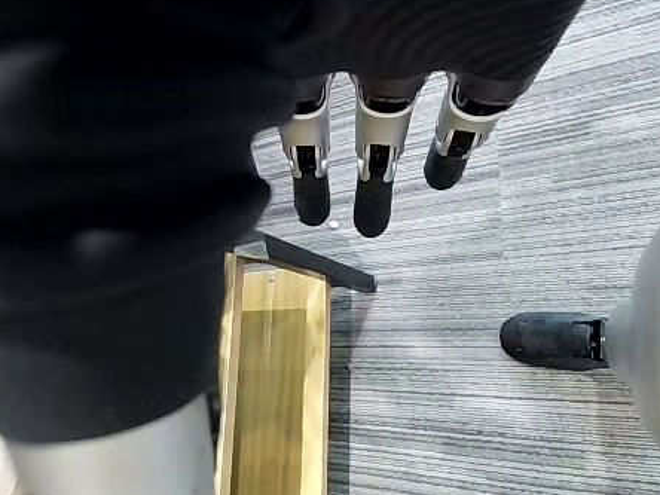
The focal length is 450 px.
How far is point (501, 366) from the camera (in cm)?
55.1
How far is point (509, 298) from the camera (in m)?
0.561
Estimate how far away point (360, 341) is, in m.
0.651
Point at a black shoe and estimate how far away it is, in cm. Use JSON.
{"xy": [552, 339], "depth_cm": 50.3}
